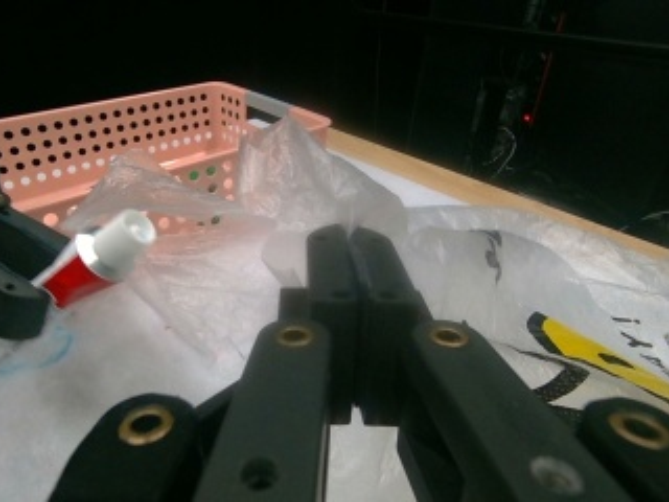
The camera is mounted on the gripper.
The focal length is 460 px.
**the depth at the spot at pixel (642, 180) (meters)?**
1.530 m

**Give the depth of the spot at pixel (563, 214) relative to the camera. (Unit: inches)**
18.4 in

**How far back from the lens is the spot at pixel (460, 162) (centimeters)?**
178.3 cm

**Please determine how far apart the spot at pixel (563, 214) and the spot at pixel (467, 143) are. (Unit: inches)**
53.6 in

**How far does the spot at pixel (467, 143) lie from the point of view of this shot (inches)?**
68.9 in

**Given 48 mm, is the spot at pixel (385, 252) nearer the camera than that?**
no

